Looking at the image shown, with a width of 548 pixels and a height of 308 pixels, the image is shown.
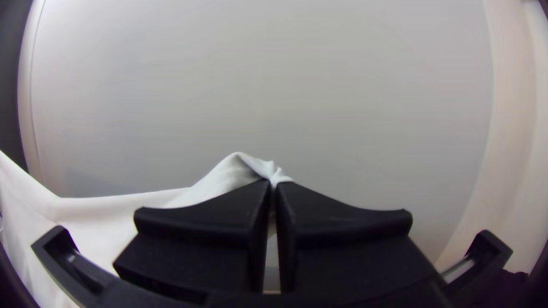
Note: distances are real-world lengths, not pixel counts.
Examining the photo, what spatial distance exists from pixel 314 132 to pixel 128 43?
16.44 inches

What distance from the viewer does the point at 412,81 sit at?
0.306 m

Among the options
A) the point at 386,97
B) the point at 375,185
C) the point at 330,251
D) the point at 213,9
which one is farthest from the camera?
the point at 375,185

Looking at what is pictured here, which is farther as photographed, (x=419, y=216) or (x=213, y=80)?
(x=419, y=216)

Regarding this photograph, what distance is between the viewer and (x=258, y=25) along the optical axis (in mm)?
290

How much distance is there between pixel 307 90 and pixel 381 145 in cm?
17.9

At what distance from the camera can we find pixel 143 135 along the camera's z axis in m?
0.336

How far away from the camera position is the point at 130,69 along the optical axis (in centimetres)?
30.5

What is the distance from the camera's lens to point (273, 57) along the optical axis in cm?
30.3

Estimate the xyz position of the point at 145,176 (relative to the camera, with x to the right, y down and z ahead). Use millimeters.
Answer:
(-283, 101, 357)

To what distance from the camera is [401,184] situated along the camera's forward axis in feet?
1.173

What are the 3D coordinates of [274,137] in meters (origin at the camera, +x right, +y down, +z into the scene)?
(0.001, 0.011, 0.333)

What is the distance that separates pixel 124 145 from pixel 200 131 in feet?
0.672

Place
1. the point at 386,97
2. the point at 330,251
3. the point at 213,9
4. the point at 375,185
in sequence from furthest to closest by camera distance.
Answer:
the point at 375,185
the point at 386,97
the point at 213,9
the point at 330,251

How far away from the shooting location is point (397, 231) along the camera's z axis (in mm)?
37

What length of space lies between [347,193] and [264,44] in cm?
31.6

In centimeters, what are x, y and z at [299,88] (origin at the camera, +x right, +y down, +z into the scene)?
(4.2, -7.0, 31.4)

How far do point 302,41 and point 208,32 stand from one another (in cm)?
16.0

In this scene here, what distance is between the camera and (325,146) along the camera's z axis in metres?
0.337

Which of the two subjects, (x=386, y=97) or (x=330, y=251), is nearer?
(x=330, y=251)

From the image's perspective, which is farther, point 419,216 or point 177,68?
point 419,216

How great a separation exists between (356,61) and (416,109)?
0.167 meters

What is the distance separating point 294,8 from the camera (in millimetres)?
282
